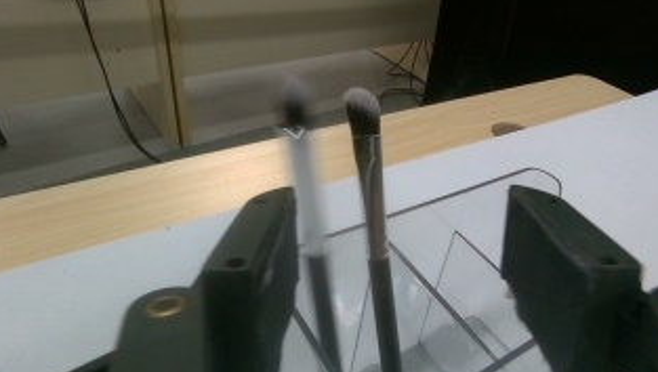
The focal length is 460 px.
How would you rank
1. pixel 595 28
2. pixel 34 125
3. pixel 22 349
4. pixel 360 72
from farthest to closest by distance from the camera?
1. pixel 360 72
2. pixel 34 125
3. pixel 595 28
4. pixel 22 349

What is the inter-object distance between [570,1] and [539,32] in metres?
0.130

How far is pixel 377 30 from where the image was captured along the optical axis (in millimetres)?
1728

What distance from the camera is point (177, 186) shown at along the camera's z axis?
35.2 centimetres

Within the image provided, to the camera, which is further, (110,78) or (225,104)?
(225,104)

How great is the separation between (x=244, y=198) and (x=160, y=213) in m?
0.059

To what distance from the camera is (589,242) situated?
7.5 centimetres

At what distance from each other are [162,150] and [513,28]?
118.1cm

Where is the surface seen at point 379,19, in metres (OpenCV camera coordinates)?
(0.191, -0.622, 1.709)

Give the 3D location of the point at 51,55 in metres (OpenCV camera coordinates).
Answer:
(-0.679, -0.320, 1.164)

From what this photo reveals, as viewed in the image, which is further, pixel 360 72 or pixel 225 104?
pixel 360 72

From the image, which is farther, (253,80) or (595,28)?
(253,80)

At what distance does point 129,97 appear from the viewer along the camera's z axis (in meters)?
1.674

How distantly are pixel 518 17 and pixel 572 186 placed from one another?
1.159m

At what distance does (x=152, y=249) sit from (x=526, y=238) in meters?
0.231

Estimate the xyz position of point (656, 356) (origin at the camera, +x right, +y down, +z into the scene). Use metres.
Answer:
(0.044, 0.023, 0.058)

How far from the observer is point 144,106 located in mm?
1595

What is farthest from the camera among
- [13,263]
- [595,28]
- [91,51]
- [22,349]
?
[91,51]

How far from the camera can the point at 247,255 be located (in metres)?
0.075

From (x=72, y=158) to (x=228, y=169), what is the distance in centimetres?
130.8

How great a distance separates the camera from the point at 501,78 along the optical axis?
1.465m

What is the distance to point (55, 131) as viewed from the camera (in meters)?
1.565

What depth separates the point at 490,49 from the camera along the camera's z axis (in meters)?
1.435
